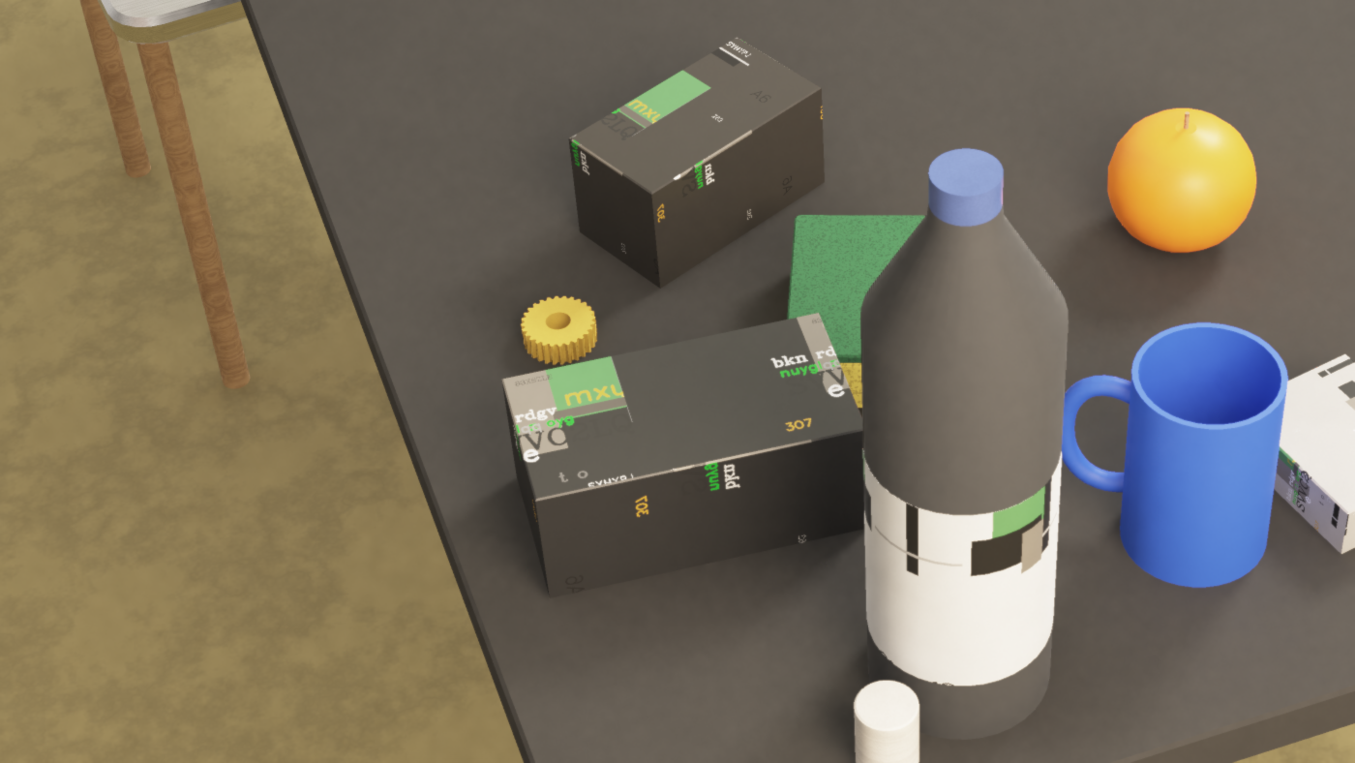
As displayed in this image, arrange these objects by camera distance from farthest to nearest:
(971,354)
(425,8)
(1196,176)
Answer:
(425,8) > (1196,176) > (971,354)

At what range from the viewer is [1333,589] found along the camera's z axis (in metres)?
1.303

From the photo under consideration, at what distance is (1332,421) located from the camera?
1.343 metres

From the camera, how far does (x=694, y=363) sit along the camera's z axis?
1343 millimetres

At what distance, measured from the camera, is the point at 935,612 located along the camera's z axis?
3.908 ft

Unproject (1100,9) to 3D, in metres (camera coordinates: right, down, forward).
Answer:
(0.266, -0.234, 1.658)

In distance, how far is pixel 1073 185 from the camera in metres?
1.537

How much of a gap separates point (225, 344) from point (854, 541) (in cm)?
140.5

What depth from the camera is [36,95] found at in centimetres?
305.9

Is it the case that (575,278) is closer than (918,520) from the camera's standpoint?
No

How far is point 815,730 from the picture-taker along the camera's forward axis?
1260mm

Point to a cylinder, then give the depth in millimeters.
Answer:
(887, 723), 1208 millimeters

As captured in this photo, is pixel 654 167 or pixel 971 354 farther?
pixel 654 167

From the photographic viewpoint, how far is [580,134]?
1487 mm

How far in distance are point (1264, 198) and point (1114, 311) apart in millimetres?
132

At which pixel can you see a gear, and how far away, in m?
(558, 330), 1.455 m

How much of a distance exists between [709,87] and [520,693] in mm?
401

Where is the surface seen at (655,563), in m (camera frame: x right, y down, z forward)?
(-0.011, 0.092, 1.332)

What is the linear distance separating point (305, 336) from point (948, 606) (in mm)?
1632
